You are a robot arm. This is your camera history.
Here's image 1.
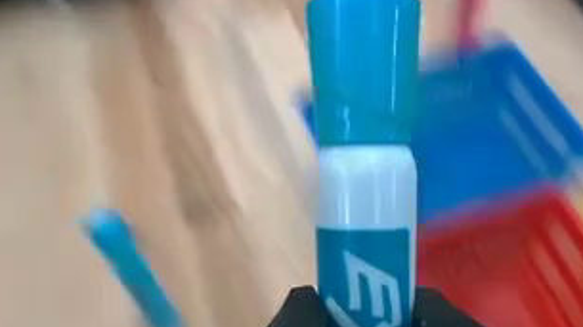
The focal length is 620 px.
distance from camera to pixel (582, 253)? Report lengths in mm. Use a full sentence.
The camera is separated from pixel (582, 253) by 329 mm.
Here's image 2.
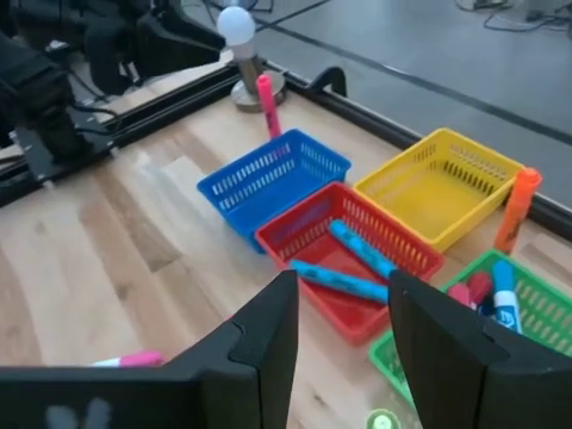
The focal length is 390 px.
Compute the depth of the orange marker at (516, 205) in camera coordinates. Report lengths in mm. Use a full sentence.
The orange marker at (516, 205) sits 319 mm from the camera.
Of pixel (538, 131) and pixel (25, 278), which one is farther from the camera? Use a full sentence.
Comparing how far pixel (25, 278) and pixel (538, 131) are from the camera, the farther is pixel (538, 131).
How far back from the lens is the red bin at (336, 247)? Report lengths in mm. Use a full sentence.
The camera sees the red bin at (336, 247) at a depth of 432 mm.
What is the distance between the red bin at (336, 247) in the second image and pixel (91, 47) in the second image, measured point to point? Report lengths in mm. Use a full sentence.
distance from the red bin at (336, 247) in the second image to pixel (91, 47) in the second image is roughly 304 mm
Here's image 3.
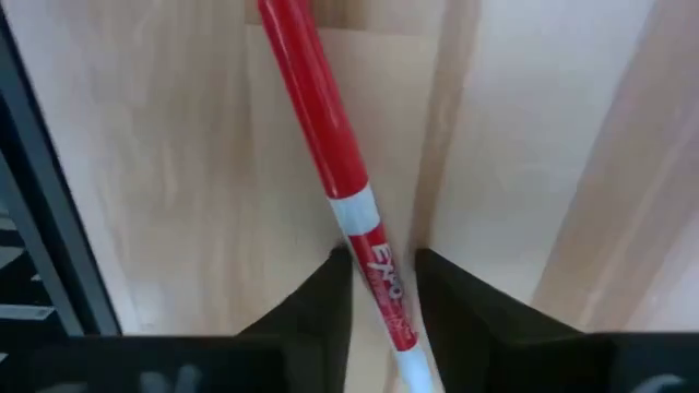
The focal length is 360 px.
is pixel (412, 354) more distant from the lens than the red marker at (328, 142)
yes
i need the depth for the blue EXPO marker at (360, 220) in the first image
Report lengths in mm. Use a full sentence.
The z-distance from the camera to the blue EXPO marker at (360, 220) in the first image is 92 mm.
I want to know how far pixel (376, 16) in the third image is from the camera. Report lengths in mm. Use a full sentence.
The photo places pixel (376, 16) in the third image at a depth of 70 mm.
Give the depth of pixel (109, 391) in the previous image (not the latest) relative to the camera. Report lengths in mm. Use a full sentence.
The camera is separated from pixel (109, 391) in the previous image (not the latest) by 36 mm.
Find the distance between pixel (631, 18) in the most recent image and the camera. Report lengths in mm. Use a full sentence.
The depth of pixel (631, 18) in the most recent image is 69 mm.
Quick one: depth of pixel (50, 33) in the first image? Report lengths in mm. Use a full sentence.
The distance between the lens and pixel (50, 33) in the first image is 550 mm.
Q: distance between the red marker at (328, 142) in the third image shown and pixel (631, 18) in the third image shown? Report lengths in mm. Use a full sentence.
Taking depth into account, the red marker at (328, 142) in the third image shown and pixel (631, 18) in the third image shown are 66 mm apart.
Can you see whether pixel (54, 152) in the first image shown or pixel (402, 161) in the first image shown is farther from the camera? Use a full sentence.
Between pixel (54, 152) in the first image shown and pixel (402, 161) in the first image shown, the more distant from the lens is pixel (54, 152) in the first image shown.
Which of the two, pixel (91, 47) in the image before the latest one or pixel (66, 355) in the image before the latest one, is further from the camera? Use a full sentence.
Of the pair pixel (91, 47) in the image before the latest one and pixel (66, 355) in the image before the latest one, the one farther out is pixel (66, 355) in the image before the latest one.
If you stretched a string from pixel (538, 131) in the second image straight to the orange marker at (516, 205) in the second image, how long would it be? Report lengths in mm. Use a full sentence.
Pixel (538, 131) in the second image and the orange marker at (516, 205) in the second image sit about 1819 mm from each other.
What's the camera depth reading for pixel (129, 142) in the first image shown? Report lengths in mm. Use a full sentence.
The distance between the lens and pixel (129, 142) in the first image shown is 466 mm.
